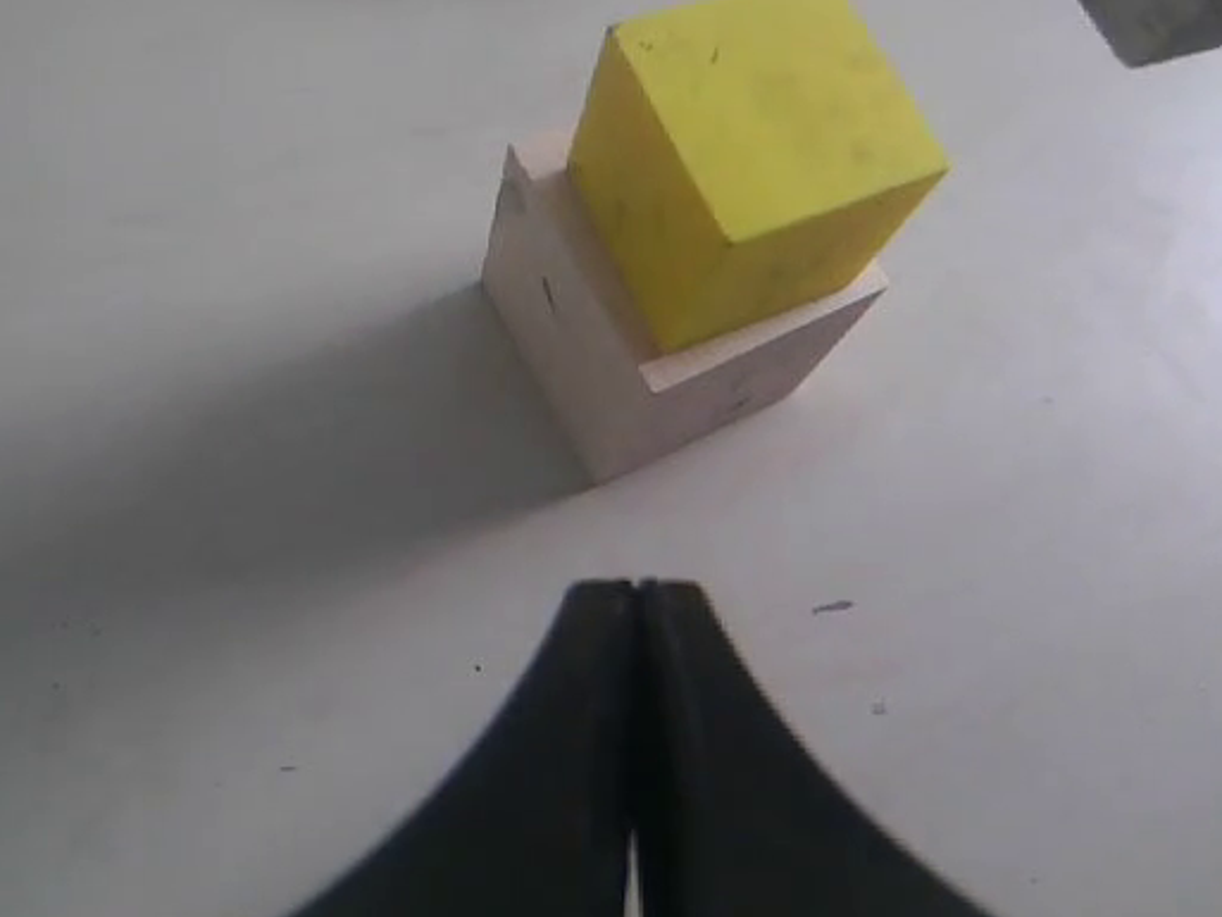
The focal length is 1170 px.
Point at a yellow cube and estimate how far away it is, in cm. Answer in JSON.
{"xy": [751, 153], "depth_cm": 25.6}
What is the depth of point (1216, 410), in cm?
42.6
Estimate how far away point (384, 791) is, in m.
0.315
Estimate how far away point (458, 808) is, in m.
0.076
